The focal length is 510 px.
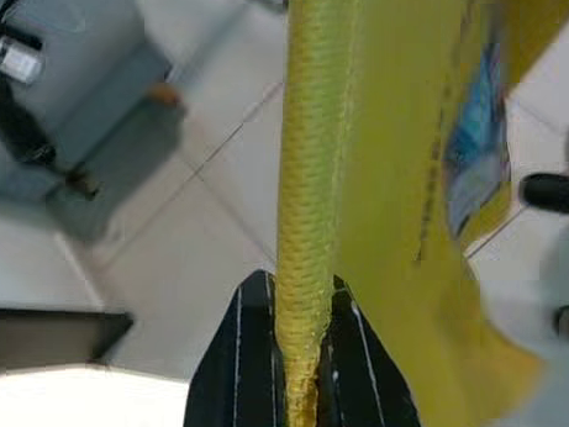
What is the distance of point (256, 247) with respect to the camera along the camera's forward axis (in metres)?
1.044

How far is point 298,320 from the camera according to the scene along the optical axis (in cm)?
7.5

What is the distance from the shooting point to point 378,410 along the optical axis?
0.069m

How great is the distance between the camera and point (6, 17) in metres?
0.931

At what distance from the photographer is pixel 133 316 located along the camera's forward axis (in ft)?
3.545

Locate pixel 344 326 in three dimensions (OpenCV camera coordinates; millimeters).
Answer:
(9, 18, 79)

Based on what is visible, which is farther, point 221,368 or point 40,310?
point 40,310

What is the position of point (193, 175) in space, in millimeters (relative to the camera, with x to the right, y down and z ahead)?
(-208, -85, 1122)

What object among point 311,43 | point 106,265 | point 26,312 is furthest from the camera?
point 106,265

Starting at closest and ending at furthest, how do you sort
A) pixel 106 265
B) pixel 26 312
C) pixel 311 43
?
pixel 311 43
pixel 26 312
pixel 106 265

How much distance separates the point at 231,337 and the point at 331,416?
1.9 centimetres

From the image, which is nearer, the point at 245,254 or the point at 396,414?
the point at 396,414

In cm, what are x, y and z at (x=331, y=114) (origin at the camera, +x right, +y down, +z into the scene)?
(0.6, -1.3, 6.9)

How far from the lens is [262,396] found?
6.8cm

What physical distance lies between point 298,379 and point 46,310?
0.937 m

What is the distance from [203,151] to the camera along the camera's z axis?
1.127 m

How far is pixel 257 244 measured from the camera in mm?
1044

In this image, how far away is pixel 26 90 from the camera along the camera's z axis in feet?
2.928

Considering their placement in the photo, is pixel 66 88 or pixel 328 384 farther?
pixel 66 88

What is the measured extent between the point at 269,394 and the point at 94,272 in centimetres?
112.1

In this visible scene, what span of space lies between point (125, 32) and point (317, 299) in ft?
3.054

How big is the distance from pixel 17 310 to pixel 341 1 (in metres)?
0.930
